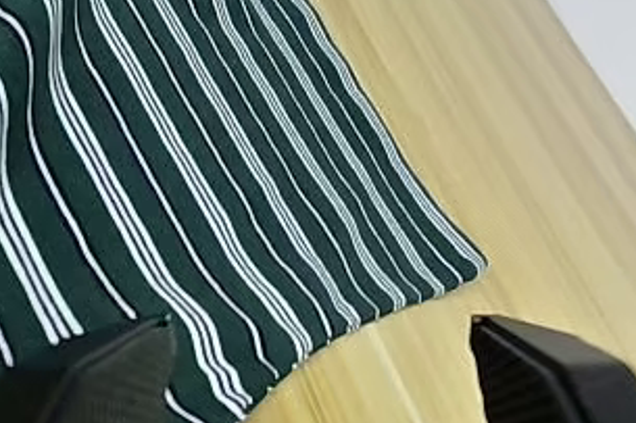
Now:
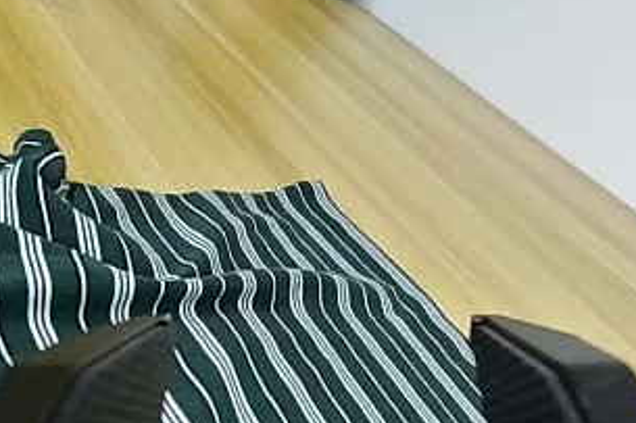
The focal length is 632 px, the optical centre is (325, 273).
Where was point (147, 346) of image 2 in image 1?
on the gripper
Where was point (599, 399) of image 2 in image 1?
on the gripper
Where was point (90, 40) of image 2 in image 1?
out of view
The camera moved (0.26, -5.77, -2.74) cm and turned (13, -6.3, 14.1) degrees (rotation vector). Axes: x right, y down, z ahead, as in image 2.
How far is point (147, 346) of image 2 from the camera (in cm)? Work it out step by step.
Same point in image 1: it moves with the camera, so can't triangulate
Estimated depth ≈ 9.3 cm
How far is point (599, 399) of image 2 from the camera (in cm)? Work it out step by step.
Same point in image 1: it moves with the camera, so can't triangulate
Estimated depth ≈ 6.9 cm
